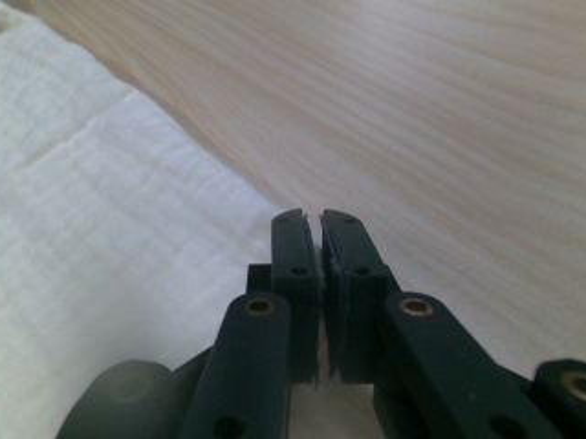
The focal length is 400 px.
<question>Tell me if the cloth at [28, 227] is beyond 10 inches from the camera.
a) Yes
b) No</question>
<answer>b)</answer>
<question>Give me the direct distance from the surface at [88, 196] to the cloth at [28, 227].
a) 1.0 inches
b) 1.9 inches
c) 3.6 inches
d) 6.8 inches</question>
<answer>a)</answer>
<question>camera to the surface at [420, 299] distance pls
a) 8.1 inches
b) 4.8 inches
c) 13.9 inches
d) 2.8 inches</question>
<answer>d)</answer>
